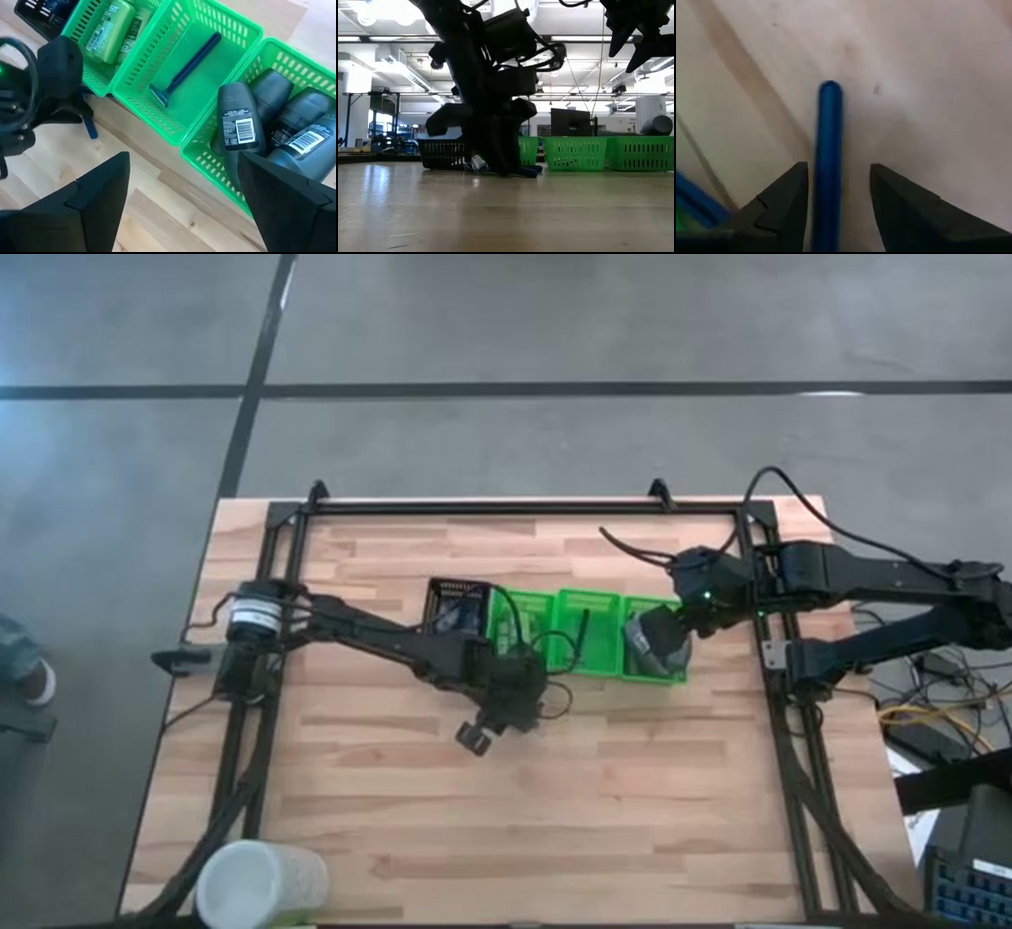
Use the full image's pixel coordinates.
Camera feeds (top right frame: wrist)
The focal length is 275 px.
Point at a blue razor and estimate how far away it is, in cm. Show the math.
Location: (827, 175)
Endpoints: (813, 178), (841, 178)
Size in the image = 841 - 813 = 28 px
Actual size: about 1.0 cm
Depth = focal length * actual size / size in the image = 275 * 1.0 / 28 = 9.8 cm
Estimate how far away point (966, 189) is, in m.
0.103
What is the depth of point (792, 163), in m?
0.115
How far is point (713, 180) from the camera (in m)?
0.121
